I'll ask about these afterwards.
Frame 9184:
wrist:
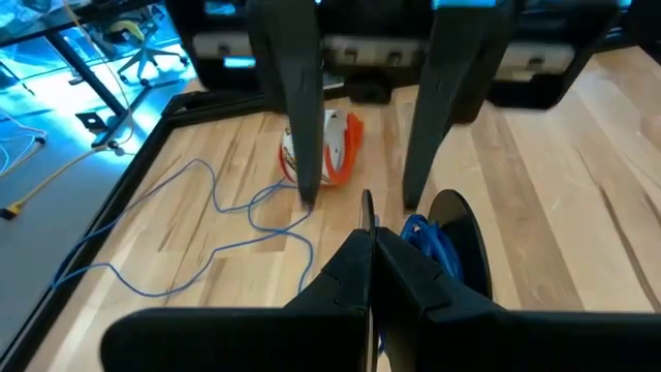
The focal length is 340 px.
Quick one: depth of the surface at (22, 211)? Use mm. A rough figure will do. 2076 millimetres
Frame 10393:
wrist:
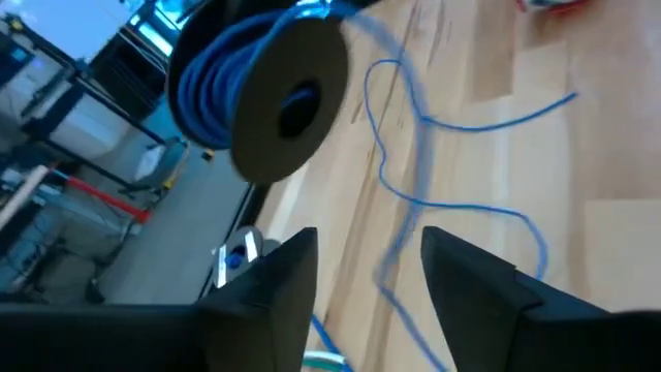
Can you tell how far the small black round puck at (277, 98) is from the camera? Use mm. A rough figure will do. 112 millimetres
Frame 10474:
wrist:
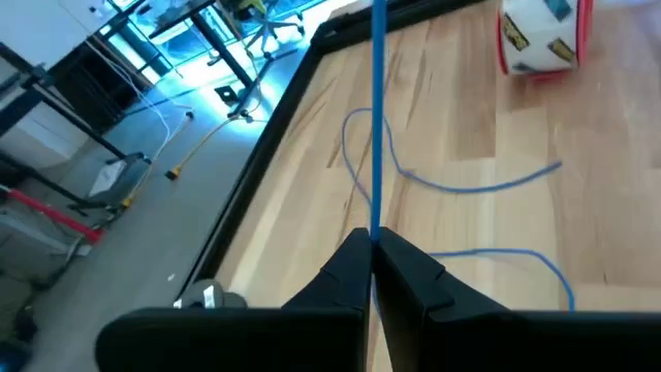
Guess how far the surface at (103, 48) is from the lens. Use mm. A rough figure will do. 3583 millimetres
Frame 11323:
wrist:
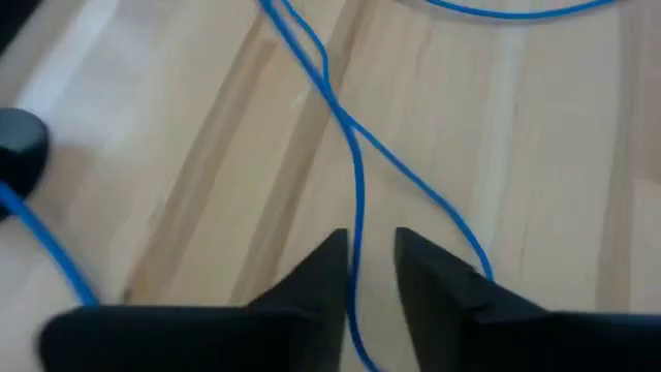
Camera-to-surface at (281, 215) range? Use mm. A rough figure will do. 135 millimetres
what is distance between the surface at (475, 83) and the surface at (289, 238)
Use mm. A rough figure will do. 103 millimetres
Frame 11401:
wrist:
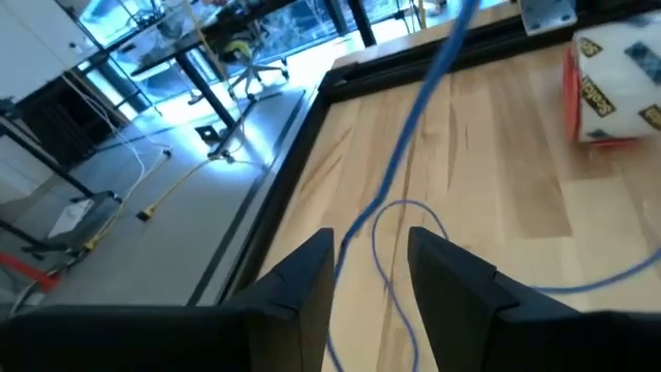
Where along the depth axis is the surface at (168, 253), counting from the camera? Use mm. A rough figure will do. 1995 millimetres
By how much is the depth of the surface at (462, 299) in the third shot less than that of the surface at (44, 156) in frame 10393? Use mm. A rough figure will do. 2474 millimetres
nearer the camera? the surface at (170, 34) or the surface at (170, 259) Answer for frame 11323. the surface at (170, 259)
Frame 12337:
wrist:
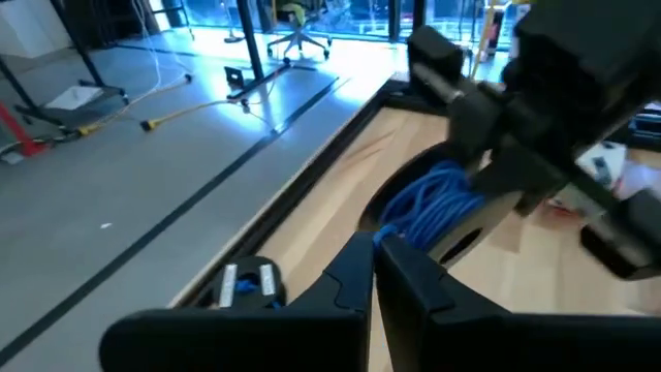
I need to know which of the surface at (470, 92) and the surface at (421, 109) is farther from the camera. the surface at (421, 109)
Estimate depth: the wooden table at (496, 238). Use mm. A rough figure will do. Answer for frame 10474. 236 millimetres
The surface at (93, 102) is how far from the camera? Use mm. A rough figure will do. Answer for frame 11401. 3731 millimetres
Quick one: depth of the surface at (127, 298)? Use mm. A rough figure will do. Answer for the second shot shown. 2120 millimetres
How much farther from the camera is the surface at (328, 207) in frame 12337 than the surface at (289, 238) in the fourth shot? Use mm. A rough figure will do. 326 millimetres
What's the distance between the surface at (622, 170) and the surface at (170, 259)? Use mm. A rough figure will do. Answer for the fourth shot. 178 millimetres
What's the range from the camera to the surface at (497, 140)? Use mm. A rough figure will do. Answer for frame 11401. 333 millimetres
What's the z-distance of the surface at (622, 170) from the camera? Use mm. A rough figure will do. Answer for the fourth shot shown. 125 millimetres
